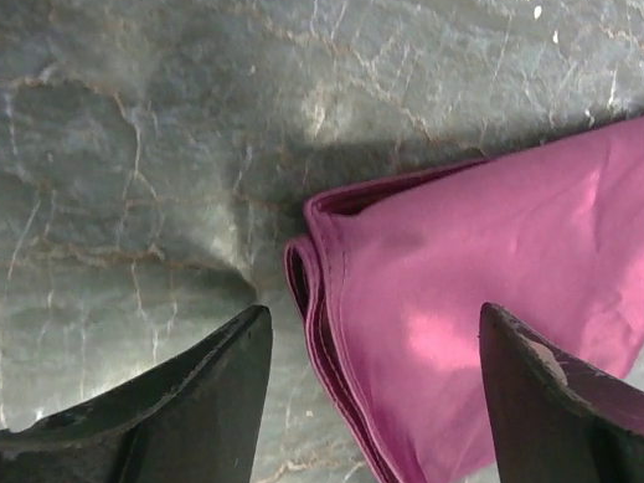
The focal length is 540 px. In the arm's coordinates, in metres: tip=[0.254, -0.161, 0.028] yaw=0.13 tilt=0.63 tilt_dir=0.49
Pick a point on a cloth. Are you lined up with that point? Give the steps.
Cloth: pixel (555, 231)
Where the gripper would land, going straight down: (351, 296)
Gap right in the picture ≈ 0.093 m
Gap up in the picture ≈ -0.015 m (measured parallel to the ground, though from here the point appears above the landing spot)
Picture right, in the arm's axes = (cos(yaw), sin(yaw)) = (cos(0.13), sin(0.13)) = (0.992, 0.130)
Picture up, in the arm's axes = (-sin(yaw), cos(yaw)) = (-0.130, 0.992)
Move = gap right × picture right + gap up × picture up = 0.093 × (0.992, 0.130) + (-0.015) × (-0.130, 0.992) = (0.094, -0.003) m
New position = tip + move = (0.254, -0.161) + (0.094, -0.003) = (0.348, -0.164) m
Distance to move = √(0.094² + (-0.003)²) = 0.094 m
Lined up (within 0.02 m)? 0.094 ≥ 0.02, so no
